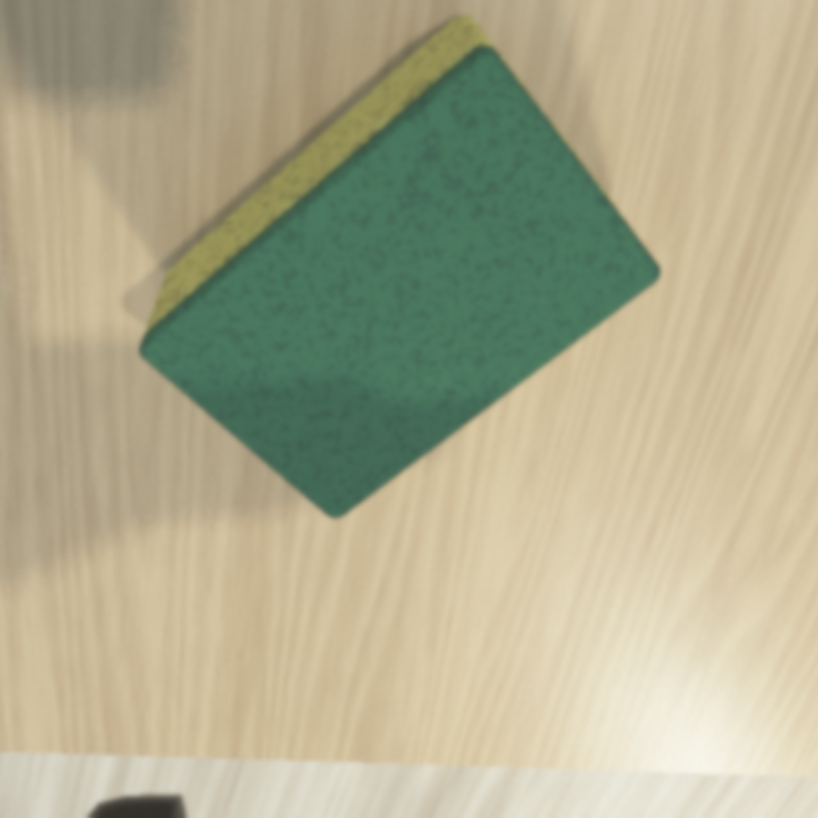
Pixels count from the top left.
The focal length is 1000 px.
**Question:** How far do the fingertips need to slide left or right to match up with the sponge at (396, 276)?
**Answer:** Left: 1 in.

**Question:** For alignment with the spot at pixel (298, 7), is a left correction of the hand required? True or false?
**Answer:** True.

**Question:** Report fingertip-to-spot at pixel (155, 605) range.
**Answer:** 8 in.

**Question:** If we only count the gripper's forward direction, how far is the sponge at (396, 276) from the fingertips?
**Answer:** 4 in.

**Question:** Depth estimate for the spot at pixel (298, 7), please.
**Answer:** 8 in.

